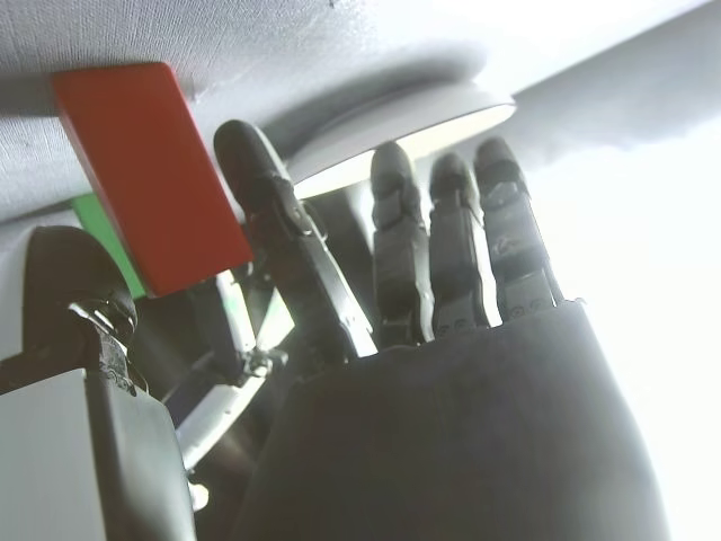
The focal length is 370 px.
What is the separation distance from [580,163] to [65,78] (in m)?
0.51

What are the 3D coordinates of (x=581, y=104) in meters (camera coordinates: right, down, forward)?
(0.225, -0.211, 0.424)

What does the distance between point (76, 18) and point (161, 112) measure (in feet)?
0.10

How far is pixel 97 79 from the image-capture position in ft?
0.30

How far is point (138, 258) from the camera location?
98mm

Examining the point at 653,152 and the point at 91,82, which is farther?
the point at 653,152

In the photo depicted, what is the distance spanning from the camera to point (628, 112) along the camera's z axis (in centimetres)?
40.4

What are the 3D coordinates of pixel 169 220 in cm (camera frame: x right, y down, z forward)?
(-5.9, -1.8, 10.1)

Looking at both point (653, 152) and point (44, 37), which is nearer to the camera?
point (44, 37)

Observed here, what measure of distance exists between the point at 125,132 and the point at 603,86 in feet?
1.53

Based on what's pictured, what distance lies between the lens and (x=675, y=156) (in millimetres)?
404

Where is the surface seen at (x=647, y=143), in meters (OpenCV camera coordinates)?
(0.293, -0.162, 0.413)

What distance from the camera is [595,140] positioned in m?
0.44

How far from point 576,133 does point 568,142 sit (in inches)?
0.54

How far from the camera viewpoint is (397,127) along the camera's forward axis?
7.74 inches

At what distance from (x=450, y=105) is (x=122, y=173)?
0.526ft

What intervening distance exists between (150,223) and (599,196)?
51.3 centimetres

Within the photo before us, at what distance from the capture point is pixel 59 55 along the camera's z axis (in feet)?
0.26

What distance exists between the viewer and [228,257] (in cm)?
10.9

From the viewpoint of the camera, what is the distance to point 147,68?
9.8 centimetres
